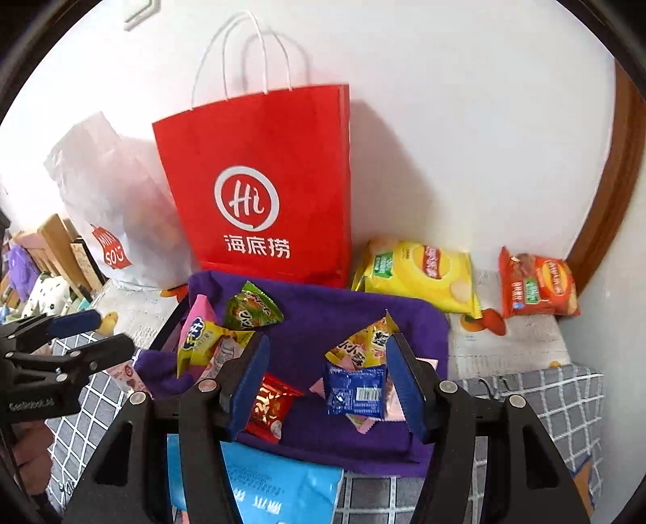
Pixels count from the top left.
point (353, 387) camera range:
208 millimetres.
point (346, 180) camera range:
243 millimetres.
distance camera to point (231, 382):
76 millimetres.
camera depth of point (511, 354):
262 millimetres.
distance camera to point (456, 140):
264 millimetres.
